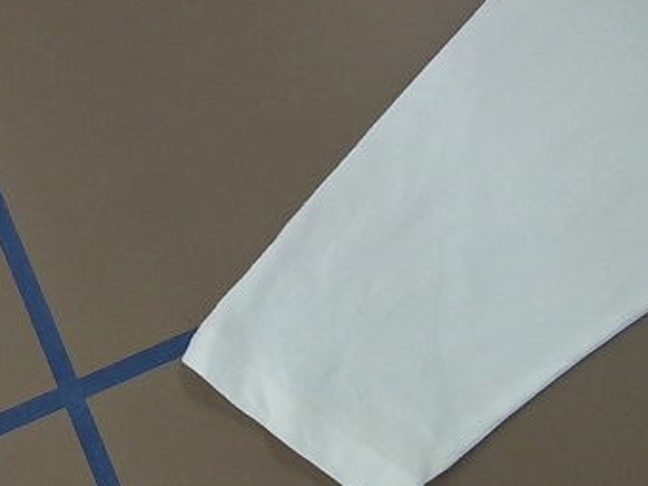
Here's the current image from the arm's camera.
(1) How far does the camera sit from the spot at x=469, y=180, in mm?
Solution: ~433mm
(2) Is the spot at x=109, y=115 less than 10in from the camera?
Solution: no
